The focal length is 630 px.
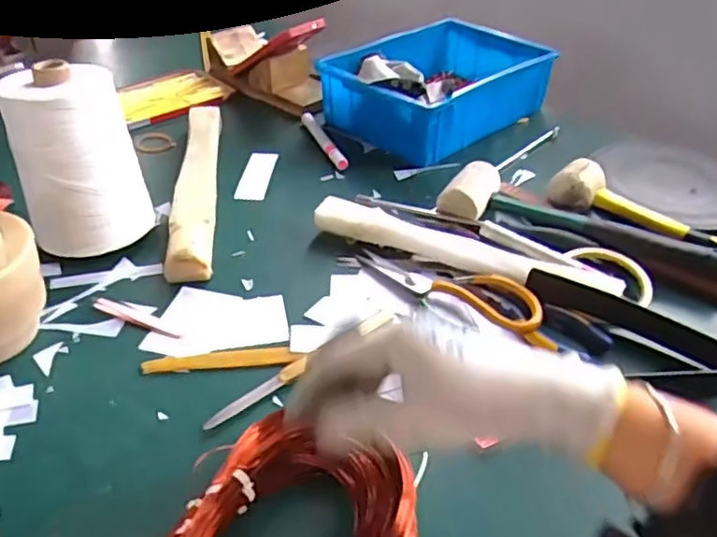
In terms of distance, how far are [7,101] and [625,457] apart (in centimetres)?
54.0

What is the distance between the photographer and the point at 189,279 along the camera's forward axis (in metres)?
0.583

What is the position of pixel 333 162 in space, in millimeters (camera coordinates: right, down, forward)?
(-31, -131, 784)

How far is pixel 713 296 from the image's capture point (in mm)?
605

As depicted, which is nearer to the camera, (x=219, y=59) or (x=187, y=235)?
(x=187, y=235)

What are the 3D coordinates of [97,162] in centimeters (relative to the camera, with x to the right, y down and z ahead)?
(-24.3, -9.8, 59.4)

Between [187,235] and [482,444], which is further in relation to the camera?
[187,235]

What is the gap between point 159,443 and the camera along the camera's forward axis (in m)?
0.455

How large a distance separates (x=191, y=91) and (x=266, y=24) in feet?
0.855

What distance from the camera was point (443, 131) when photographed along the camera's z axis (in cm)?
77.3

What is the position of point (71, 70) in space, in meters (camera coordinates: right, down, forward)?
(-0.254, -0.175, 0.564)

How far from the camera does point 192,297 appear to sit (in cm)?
57.5

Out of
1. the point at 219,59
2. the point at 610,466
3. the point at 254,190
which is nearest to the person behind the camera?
the point at 610,466

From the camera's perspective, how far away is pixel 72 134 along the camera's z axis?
0.571 meters

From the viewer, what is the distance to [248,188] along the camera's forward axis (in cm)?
72.9

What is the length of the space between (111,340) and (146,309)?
4.1 centimetres

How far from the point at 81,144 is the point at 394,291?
0.315 metres

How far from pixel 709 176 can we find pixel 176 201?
2.022ft

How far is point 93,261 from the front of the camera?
2.032ft

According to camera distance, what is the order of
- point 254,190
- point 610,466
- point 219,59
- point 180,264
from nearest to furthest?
point 610,466 → point 180,264 → point 254,190 → point 219,59

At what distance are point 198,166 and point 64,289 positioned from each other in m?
0.213

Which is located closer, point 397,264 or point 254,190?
point 397,264

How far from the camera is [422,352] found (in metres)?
0.321
